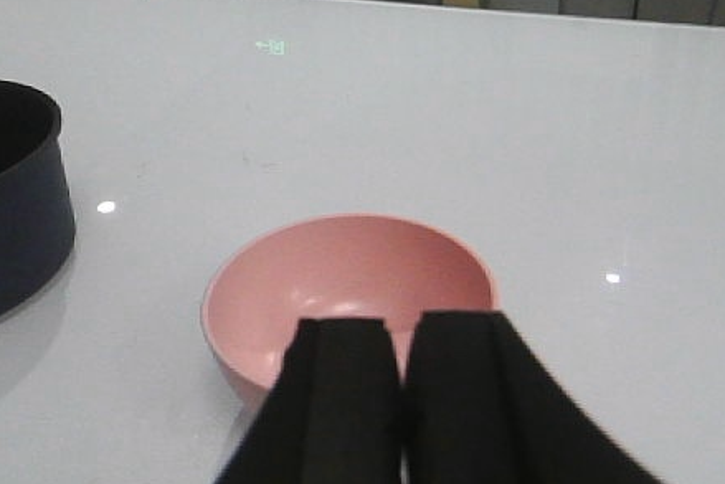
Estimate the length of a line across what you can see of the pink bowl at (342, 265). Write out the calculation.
Physical span ≈ 13.8 cm
Edges: (204, 333), (480, 262)
Apparent span = sqrt((480 - 204)^2 + (333 - 262)^2) = 285 px
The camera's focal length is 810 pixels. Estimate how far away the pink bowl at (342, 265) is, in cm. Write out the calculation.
Distance from the camera = focal length * physical span / apparent span = 810 * 13.8 / 285 = 39.2 cm
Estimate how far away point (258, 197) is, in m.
0.560
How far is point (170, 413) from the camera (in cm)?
38.9
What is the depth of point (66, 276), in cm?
48.1
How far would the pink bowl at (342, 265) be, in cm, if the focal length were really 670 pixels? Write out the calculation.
Distance from the camera = focal length * physical span / apparent span = 670 * 13.8 / 285 = 32.4 cm
